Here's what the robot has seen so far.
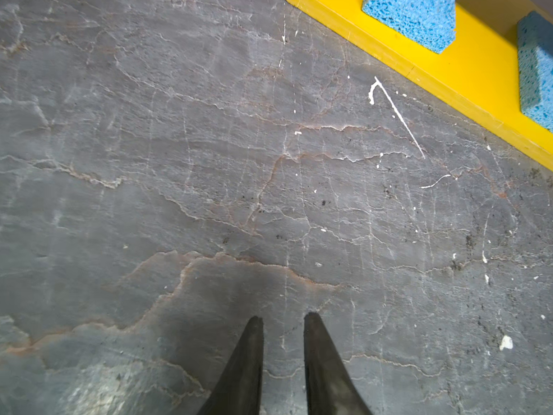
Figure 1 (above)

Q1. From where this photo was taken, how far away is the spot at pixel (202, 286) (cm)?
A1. 12.0 centimetres

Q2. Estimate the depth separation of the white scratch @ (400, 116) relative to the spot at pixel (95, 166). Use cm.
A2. 6.1 centimetres

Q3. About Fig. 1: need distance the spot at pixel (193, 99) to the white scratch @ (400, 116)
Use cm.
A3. 14.9 centimetres

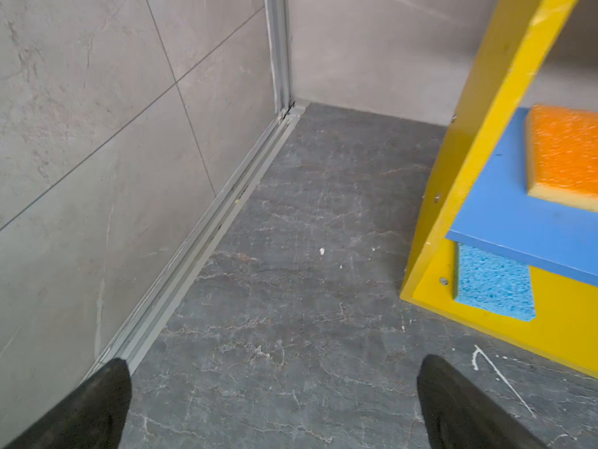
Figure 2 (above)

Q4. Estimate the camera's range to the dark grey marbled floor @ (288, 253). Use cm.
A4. 42.9 centimetres

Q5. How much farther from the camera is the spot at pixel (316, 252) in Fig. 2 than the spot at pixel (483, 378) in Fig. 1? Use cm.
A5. 27.9 centimetres

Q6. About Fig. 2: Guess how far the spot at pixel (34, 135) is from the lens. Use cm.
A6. 25.0 centimetres

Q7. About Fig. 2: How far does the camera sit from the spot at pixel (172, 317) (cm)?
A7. 38.4 centimetres

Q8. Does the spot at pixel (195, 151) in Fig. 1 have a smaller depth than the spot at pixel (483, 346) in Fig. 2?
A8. yep

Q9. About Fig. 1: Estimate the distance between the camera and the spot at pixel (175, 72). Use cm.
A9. 13.9 centimetres

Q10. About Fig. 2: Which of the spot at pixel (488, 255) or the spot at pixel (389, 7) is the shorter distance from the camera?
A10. the spot at pixel (488, 255)

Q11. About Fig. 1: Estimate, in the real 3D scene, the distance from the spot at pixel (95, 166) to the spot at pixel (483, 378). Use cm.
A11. 24.6 centimetres

